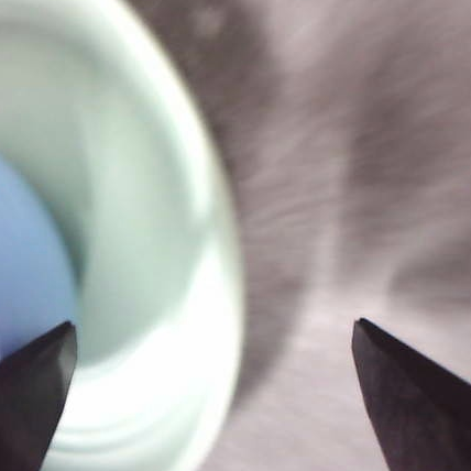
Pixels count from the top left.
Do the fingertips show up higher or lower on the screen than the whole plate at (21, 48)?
lower
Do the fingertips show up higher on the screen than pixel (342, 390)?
yes
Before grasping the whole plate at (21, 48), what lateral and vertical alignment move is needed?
left 6 centimeters, up 6 centimeters
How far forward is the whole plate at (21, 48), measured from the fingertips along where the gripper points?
6 centimeters
